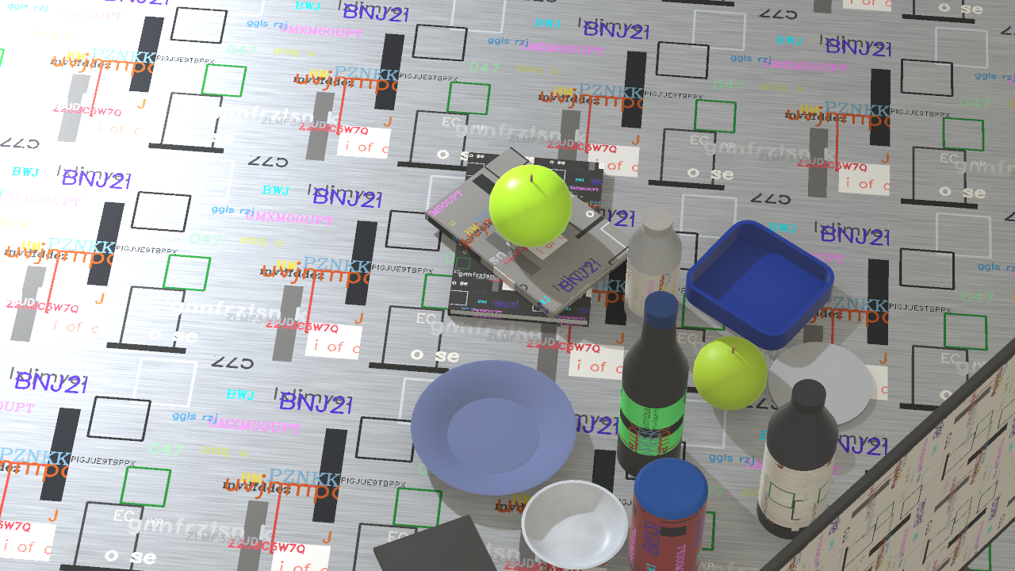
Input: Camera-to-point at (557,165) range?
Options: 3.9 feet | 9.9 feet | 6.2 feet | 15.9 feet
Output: 9.9 feet
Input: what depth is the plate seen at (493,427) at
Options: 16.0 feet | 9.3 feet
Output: 9.3 feet
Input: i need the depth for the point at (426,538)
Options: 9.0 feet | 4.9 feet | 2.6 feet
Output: 9.0 feet
